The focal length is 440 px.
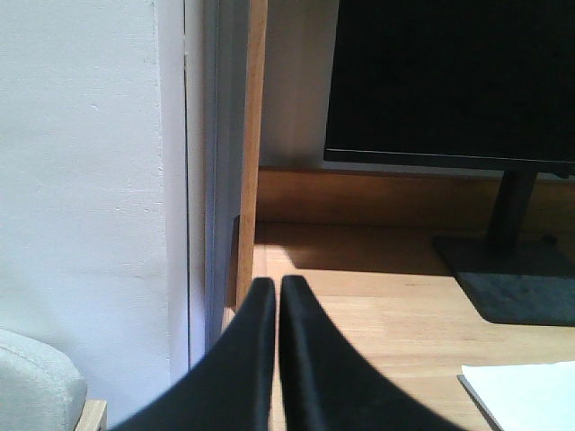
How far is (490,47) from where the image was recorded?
0.41 meters

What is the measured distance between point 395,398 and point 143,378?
474 millimetres

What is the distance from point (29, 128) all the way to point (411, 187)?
19.24 inches

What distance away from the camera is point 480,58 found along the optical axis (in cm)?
41.3

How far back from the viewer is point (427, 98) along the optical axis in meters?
0.42

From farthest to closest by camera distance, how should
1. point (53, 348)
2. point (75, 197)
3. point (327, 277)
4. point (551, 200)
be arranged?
point (551, 200) > point (327, 277) > point (53, 348) > point (75, 197)

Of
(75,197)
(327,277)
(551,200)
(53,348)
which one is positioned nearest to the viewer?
(75,197)

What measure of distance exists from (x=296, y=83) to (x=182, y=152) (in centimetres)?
27.3

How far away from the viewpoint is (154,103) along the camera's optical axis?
14.16 inches

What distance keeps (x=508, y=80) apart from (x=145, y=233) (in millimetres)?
369

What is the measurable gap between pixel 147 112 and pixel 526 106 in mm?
354

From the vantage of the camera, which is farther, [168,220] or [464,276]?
[464,276]

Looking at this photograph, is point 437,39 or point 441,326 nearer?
point 437,39

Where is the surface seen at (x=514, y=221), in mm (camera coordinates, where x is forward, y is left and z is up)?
(581, -313, -25)

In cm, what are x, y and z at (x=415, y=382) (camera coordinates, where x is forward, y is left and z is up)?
(38.5, -12.2, -15.5)

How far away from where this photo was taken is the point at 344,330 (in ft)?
1.45

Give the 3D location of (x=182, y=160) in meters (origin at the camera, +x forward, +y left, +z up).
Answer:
(0.416, 0.085, 0.039)

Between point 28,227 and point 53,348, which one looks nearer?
point 28,227

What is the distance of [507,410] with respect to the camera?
358 millimetres

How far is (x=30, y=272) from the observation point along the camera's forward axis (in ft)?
1.37

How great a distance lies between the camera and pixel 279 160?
67.4cm

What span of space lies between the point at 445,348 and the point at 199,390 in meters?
0.41

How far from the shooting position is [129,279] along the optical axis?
42.8 cm
